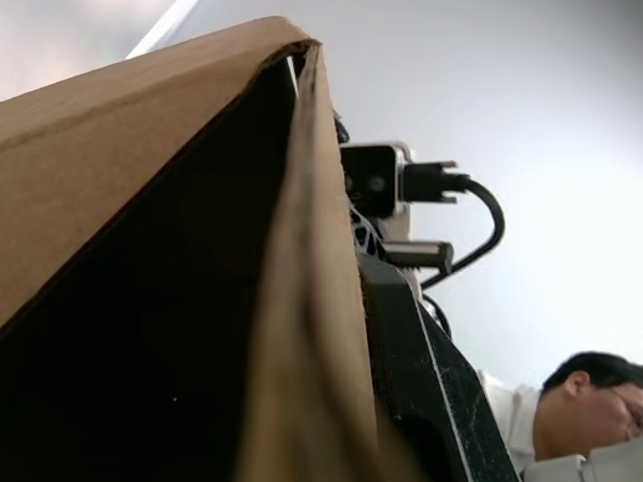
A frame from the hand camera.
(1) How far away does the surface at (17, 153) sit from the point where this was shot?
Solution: It's roughly 64mm from the lens.
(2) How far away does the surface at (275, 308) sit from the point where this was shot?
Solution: It's roughly 67mm from the lens.
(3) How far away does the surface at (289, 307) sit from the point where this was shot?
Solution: It's roughly 65mm from the lens.
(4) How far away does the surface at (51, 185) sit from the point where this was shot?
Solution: It's roughly 59mm from the lens.
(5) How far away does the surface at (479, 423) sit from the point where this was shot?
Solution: It's roughly 65mm from the lens.
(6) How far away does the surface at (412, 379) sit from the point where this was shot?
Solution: It's roughly 66mm from the lens.
